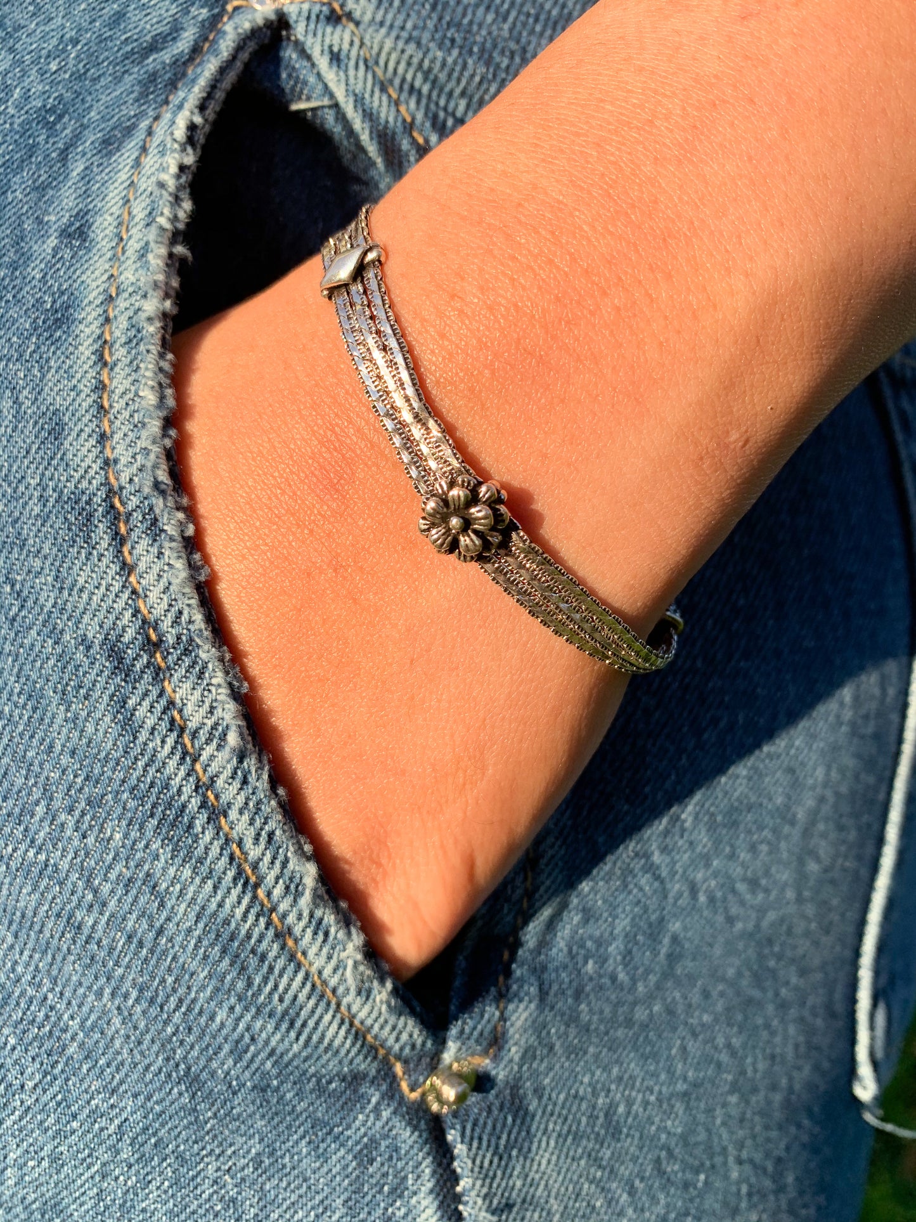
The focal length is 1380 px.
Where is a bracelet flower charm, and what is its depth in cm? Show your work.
Position in the image: (466, 517)
Endpoints: (423, 511), (508, 523)
Size in pixels = sqrt((508 - 423)**2 + (523 - 511)**2) = 86 px
Actual size ~ 1.0 cm
Distance from the camera = focal length * actual size / size in pixels = 1380 * 1.0 / 86 = 16.0 cm
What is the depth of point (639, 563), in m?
0.172
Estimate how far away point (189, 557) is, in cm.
16.4
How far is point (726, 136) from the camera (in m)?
0.159
